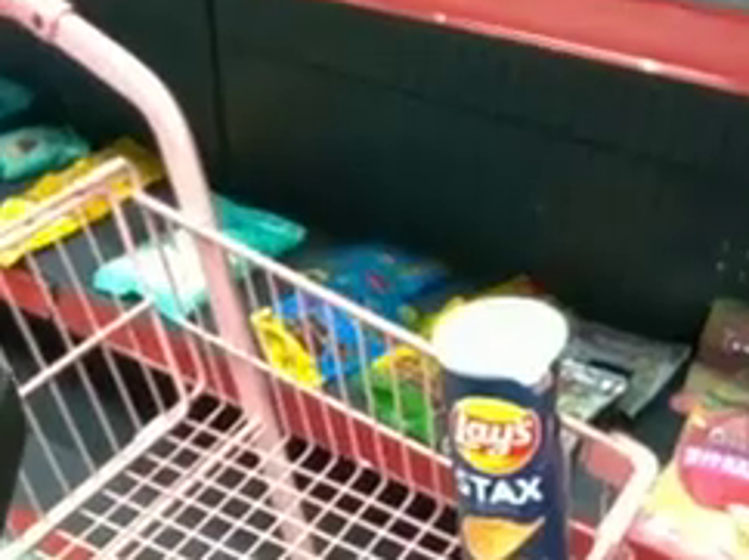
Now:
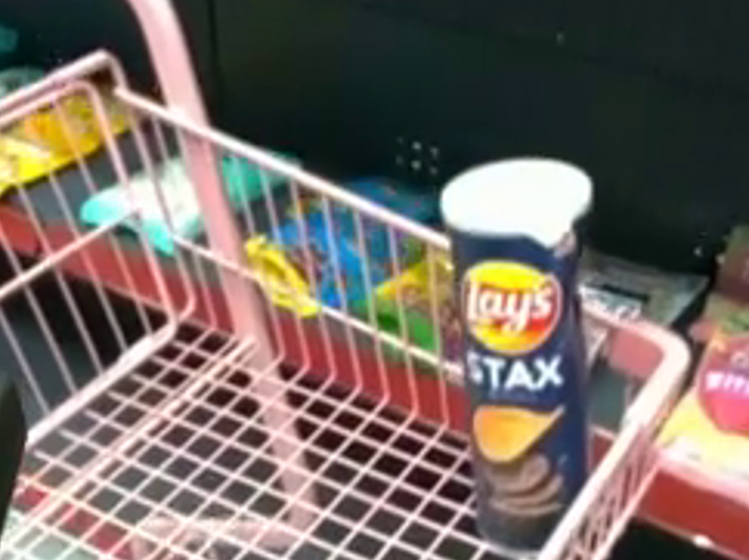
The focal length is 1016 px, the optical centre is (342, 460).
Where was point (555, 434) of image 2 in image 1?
[536, 541]
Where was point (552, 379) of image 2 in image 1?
[533, 495]
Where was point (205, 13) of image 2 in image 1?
[212, 85]
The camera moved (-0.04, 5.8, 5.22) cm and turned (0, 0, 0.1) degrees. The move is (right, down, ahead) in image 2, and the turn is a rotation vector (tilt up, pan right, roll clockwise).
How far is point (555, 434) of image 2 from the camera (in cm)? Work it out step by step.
Match in image 1: (536, 541)
Lens distortion: small
Without the rotation = (536, 541) rotated by (0, 0, -0.1) degrees = (536, 541)
Shift in y = 541 - 434 = 107 px
Pixels from centre = 541 - 460 = 81 px
Depth = (focal length * move down - pixels from centre * move ahead) / shift = (1016 * 5.8 - 81 * 5.22) / 107 = (5892.8 - 422.82) / 107 = 5469.98 / 107 = 51.1 cm
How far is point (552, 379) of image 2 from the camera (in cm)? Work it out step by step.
Match in image 1: (533, 495)
Lens distortion: small
Without the rotation = (533, 495) rotated by (0, 0, -0.1) degrees = (533, 495)
Shift in y = 495 - 379 = 116 px
Pixels from centre = 495 - 460 = 35 px
Depth = (focal length * move down - pixels from centre * move ahead) / shift = (1016 * 5.8 - 35 * 5.22) / 116 = (5892.8 - 182.7) / 116 = 5710.1 / 116 = 49.2 cm
